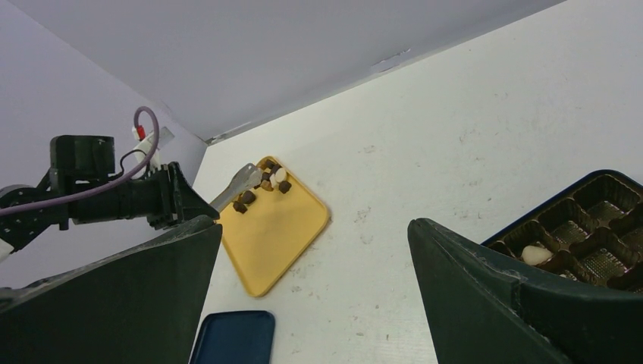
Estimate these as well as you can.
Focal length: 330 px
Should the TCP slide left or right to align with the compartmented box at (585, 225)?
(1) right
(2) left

1

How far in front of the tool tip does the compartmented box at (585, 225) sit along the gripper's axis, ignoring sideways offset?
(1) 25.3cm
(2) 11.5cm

2

